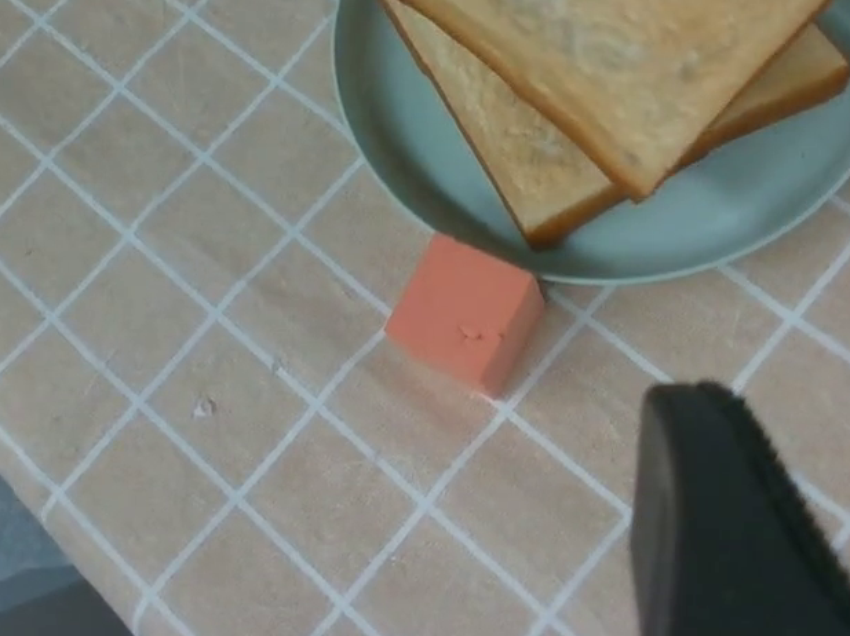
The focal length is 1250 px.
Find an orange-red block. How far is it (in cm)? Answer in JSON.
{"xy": [463, 325], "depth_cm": 37.5}
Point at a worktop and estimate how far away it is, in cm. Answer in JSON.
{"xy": [39, 209], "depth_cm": 46.3}
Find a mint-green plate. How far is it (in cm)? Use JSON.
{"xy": [728, 209], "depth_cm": 40.2}
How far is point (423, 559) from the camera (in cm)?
38.5
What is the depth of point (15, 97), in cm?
48.5
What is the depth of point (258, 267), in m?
0.434
